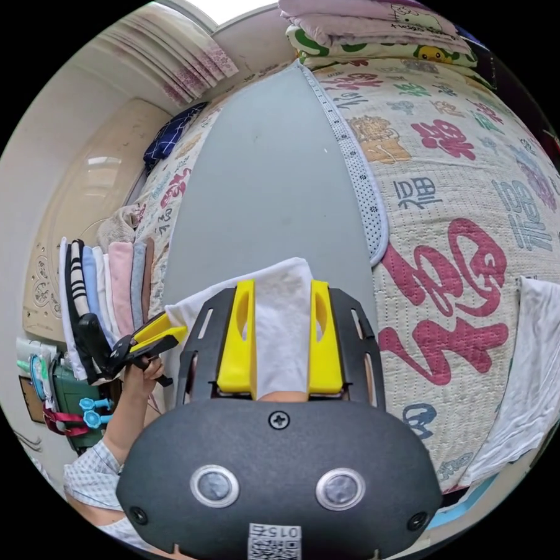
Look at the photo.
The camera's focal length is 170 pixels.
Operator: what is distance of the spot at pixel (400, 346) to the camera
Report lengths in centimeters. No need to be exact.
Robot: 19 cm
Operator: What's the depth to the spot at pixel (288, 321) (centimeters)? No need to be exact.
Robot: 23 cm
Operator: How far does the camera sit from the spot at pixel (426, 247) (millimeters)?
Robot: 192 mm
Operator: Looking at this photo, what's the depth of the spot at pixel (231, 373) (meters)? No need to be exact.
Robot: 0.06 m
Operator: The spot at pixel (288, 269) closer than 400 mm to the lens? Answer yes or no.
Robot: yes
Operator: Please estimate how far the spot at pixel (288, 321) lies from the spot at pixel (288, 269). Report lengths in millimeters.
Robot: 69 mm
